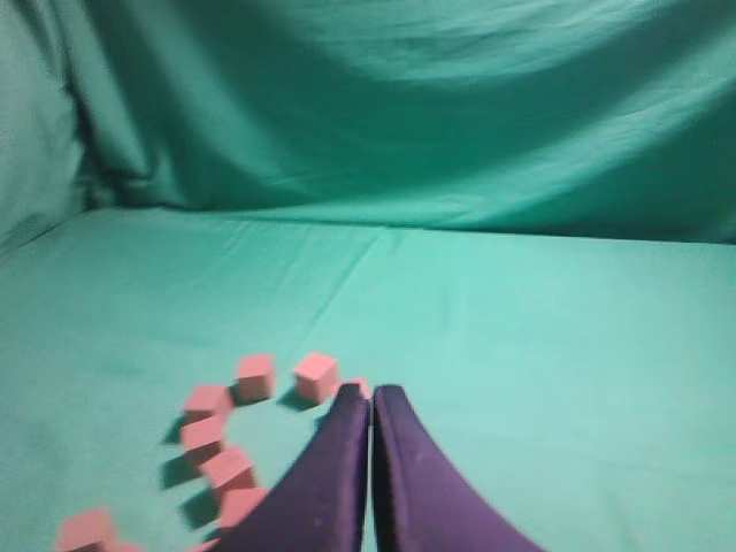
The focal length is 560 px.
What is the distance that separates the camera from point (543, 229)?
75.6 cm

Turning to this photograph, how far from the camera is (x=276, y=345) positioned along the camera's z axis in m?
0.606

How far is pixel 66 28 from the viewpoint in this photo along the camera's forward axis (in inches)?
34.50

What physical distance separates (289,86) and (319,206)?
0.184 meters

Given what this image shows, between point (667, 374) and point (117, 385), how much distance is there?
1.724 feet

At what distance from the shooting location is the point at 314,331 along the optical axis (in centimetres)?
61.7

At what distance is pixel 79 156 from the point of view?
995 mm

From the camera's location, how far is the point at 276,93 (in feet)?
2.644

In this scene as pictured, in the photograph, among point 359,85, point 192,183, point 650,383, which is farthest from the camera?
point 192,183

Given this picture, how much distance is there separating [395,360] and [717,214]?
425mm

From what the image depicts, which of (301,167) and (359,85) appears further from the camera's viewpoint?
(301,167)

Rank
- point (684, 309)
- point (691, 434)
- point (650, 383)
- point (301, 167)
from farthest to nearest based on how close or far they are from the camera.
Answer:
point (301, 167) → point (684, 309) → point (650, 383) → point (691, 434)

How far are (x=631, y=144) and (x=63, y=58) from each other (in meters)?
0.843

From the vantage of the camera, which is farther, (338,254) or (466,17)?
(338,254)

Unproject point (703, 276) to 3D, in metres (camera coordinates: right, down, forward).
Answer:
(0.351, 0.022, 0.601)

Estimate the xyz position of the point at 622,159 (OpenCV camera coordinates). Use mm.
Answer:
(299, -114, 674)

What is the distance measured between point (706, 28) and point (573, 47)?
5.07 inches

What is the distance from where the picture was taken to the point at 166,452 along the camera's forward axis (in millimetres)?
491

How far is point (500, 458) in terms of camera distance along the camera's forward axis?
1.439 feet

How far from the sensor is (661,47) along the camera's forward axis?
0.604m

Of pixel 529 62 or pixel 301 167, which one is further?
pixel 301 167

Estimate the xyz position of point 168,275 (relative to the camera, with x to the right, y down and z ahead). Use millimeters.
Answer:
(-282, 28, 789)

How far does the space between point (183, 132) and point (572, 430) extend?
727 millimetres
